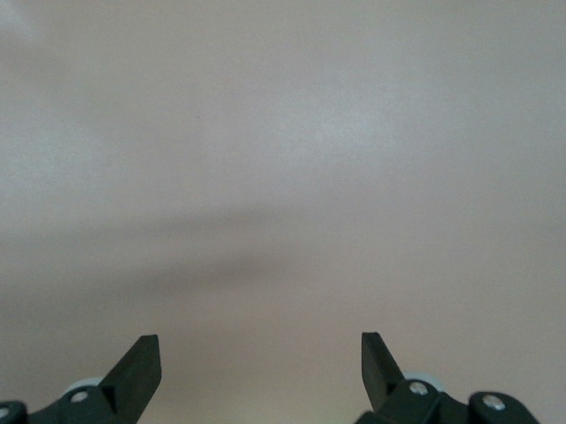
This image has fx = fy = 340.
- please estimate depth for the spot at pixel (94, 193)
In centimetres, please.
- Depth: 62.0 cm.
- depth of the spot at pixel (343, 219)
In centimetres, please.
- 62.6 cm or so.
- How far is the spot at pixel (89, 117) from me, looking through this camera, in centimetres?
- 60.1 cm, roughly.
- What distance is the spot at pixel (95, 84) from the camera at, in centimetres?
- Around 59.3 cm.
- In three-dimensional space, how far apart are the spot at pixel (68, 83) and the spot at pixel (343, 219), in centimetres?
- I'd say 54.2 cm.
